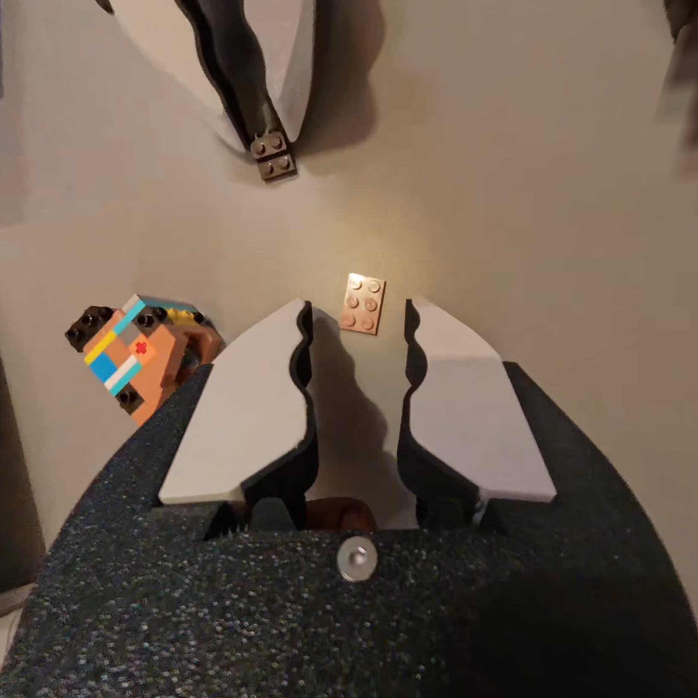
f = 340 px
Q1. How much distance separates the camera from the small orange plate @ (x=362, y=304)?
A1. 14.9 cm

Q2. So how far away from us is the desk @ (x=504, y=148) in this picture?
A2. 13.8 cm

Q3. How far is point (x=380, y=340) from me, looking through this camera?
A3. 14.9 cm

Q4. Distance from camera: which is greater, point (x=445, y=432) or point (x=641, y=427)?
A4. point (x=641, y=427)

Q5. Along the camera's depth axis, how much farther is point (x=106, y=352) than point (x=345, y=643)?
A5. 8.8 cm

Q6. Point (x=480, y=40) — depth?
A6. 13.8 cm

